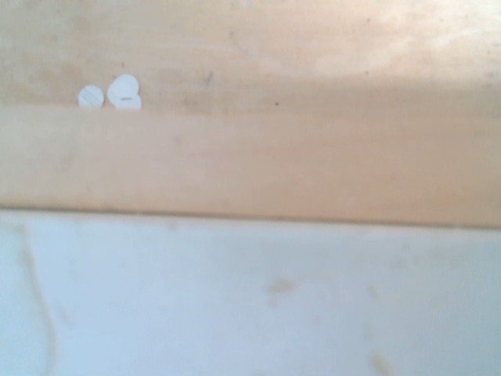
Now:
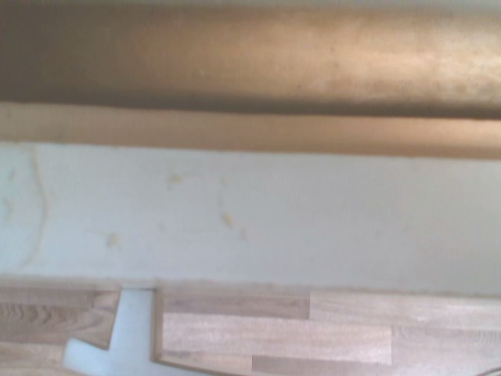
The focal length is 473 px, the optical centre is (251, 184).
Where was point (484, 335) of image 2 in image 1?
out of view
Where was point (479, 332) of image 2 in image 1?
out of view
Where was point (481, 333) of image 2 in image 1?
out of view
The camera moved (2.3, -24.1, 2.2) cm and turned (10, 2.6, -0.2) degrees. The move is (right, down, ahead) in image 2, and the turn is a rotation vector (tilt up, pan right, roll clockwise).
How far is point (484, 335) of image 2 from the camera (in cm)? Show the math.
Match in image 1: out of view, so can't triangulate
Estimated depth ~ 87.0 cm
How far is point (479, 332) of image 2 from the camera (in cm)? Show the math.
Match in image 1: out of view, so can't triangulate
Estimated depth ~ 87.1 cm
